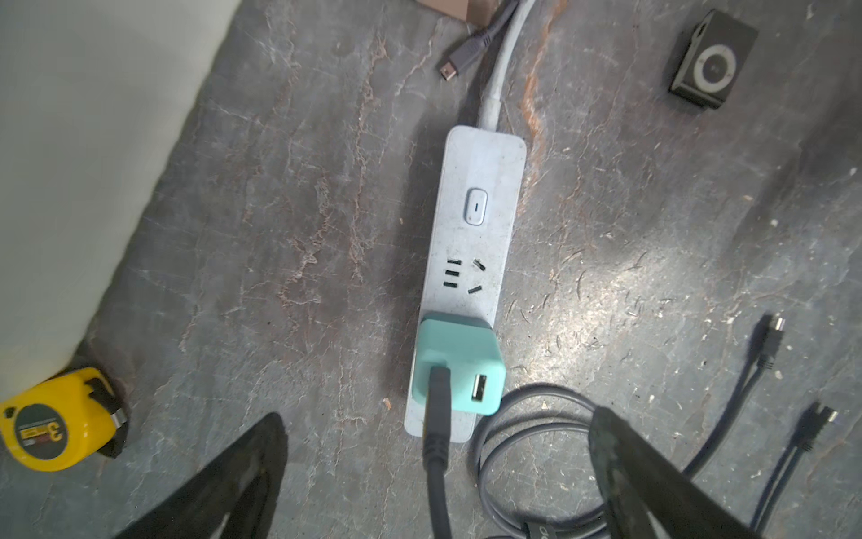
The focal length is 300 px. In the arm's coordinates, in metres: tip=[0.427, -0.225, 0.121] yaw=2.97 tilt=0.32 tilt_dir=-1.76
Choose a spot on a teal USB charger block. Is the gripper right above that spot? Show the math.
Teal USB charger block: at (456, 343)
Going straight down, the gripper lands at: (435, 398)
Error right in the image ≈ 0.010 m
Error up in the image ≈ 0.008 m
Image right, in the arm's axes = (cos(yaw), sin(yaw)) = (cos(2.97), sin(2.97)) = (-0.985, 0.171)
Image up, in the arm's axes = (-sin(yaw), cos(yaw)) = (-0.171, -0.985)
Move = error right × image right + error up × image up = 0.010 × (-0.985, 0.171) + 0.008 × (-0.171, -0.985) = (-0.011, -0.006) m
Goal = tip + move = (0.427, -0.225) + (-0.011, -0.006) = (0.416, -0.231) m
Distance to move = √((-0.011)² + (-0.006)²) = 0.013 m
Lined up (within 0.02 m)? 0.013 < 0.02, so yes
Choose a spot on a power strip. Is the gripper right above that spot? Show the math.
Power strip: at (486, 156)
Going straight down, the gripper lands at: (435, 398)
Error right in the image ≈ 0.028 m
Error up in the image ≈ 0.093 m
Image right, in the arm's axes = (cos(yaw), sin(yaw)) = (cos(2.97), sin(2.97)) = (-0.985, 0.171)
Image up, in the arm's axes = (-sin(yaw), cos(yaw)) = (-0.171, -0.985)
Move = error right × image right + error up × image up = 0.028 × (-0.985, 0.171) + 0.093 × (-0.171, -0.985) = (-0.043, -0.087) m
Goal = tip + move = (0.427, -0.225) + (-0.043, -0.087) = (0.384, -0.312) m
Distance to move = √((-0.043)² + (-0.087)²) = 0.097 m
Lined up (within 0.02 m)? 0.097 ≥ 0.02, so no
